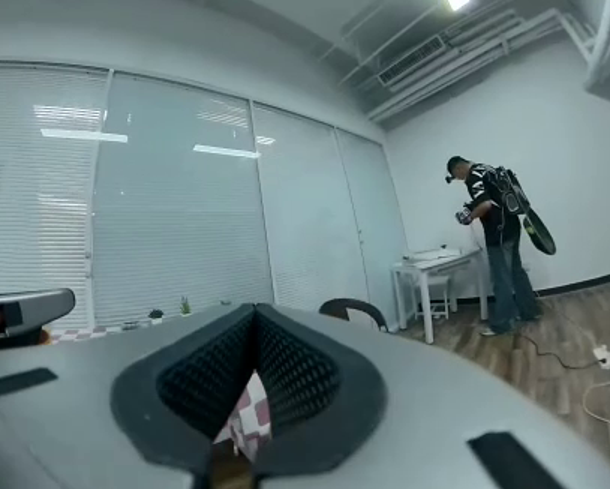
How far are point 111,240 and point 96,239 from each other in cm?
7.9

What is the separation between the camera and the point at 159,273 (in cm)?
107.5

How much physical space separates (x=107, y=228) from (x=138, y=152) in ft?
1.593

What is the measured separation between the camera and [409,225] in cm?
290.5

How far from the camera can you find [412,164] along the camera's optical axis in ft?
9.239

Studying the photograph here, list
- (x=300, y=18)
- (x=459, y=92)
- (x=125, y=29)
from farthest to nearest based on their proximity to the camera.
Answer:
(x=459, y=92) → (x=300, y=18) → (x=125, y=29)

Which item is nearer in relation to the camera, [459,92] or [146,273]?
[146,273]

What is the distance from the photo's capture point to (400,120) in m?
2.860

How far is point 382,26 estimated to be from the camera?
6.067ft

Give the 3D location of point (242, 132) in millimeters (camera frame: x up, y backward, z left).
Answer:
(826, -1499, 453)

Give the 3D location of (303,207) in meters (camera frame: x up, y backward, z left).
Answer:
(0.289, -1.797, 0.008)

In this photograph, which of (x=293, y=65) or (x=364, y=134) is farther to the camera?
(x=364, y=134)

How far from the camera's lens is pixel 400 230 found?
9.353ft

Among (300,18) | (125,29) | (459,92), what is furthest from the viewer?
(459,92)

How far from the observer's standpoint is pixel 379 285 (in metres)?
2.369

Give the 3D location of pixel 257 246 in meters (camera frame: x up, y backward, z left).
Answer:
(-0.020, -1.493, 0.315)

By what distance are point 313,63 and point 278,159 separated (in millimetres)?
1651

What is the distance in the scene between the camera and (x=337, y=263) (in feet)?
6.489

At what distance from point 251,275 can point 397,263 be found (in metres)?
1.812

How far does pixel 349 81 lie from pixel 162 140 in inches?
109.28

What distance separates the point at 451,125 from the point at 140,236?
3374 mm

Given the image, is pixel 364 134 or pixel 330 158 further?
pixel 364 134

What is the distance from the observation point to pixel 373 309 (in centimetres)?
177.6
